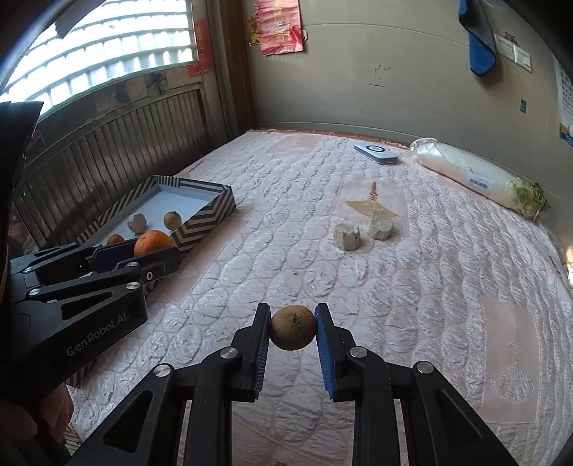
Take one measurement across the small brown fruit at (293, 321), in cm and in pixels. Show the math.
Actual size ≈ 2.3 cm
Edge pixels: (293, 304), (293, 350)
Apparent size = 350 - 304 = 46 px
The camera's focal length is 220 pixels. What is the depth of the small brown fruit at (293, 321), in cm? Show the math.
Distance from the camera = focal length · actual size / apparent size = 220 · 2.3 / 46 = 11.0 cm
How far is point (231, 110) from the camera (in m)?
0.66
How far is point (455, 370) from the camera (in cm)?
12.3
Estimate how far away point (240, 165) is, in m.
0.42
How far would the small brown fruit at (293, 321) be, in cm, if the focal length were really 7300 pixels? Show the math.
Distance from the camera = focal length · actual size / apparent size = 7300 · 2.3 / 46 = 365.0 cm
